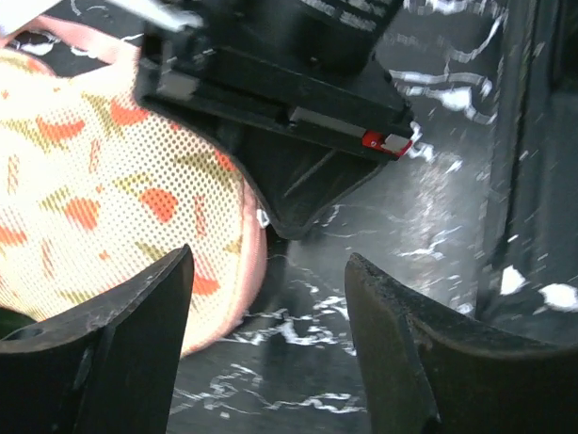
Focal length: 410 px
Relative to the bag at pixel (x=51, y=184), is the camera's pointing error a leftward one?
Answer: No
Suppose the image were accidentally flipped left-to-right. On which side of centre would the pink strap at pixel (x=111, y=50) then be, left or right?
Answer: Right
